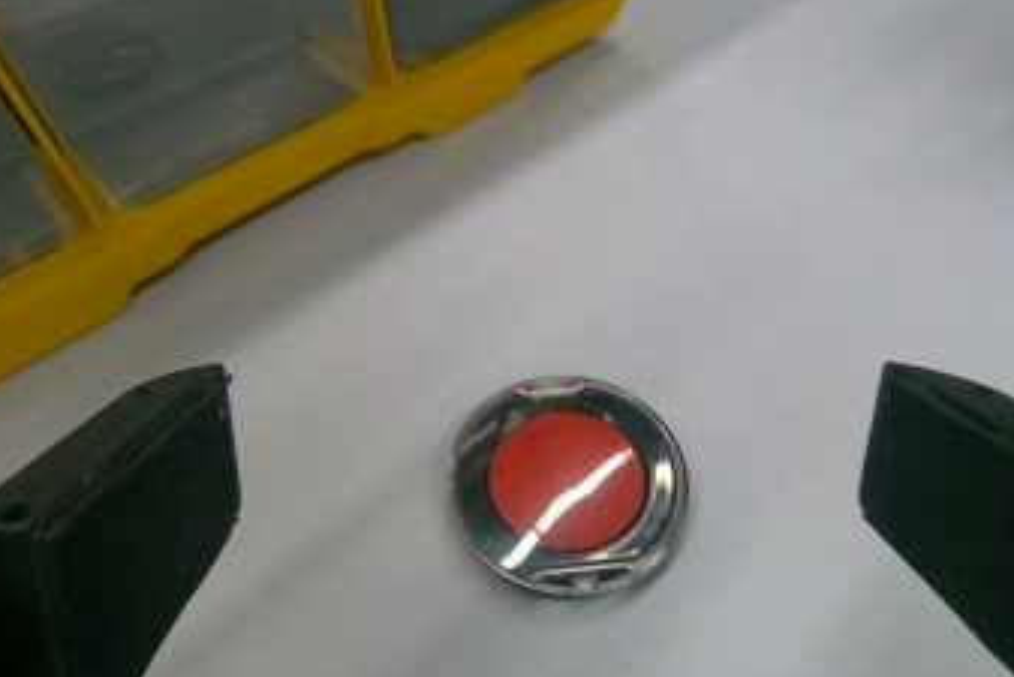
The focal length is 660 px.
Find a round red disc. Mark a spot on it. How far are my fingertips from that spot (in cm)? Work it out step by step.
Where the fingertips would meet: pixel (532, 392), depth ≈ 11.4 cm
Round red disc: pixel (567, 464), depth ≈ 17.2 cm
Forward = object depth − fingertip depth = 17.2 − 11.4 = 5.8 cm
Right of the fingertips ≈ 1.4 cm
Down from the fingertips ≈ 2.3 cm
Distance = √(forward² + right² + down²) = √(5.8² + 1.4² + 2.3²) = 6.4 cm
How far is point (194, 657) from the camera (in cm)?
15.4
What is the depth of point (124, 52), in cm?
19.4
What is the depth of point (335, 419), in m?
0.194
